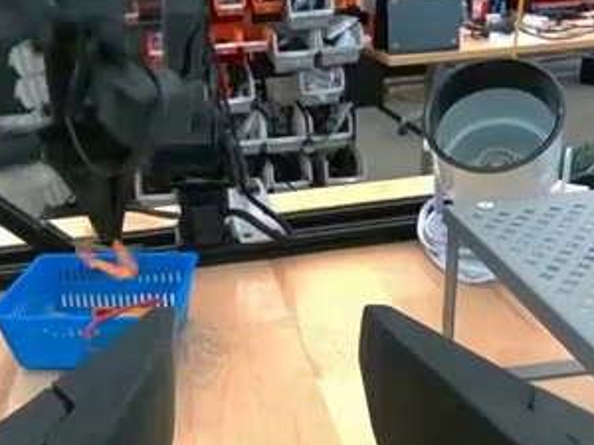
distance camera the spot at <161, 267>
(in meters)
0.567 m
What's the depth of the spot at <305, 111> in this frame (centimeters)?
237.7 cm
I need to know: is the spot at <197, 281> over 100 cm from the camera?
no
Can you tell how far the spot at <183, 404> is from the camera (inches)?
18.2 in
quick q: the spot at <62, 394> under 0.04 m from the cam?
no
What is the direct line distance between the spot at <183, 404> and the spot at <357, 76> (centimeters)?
209.4 cm
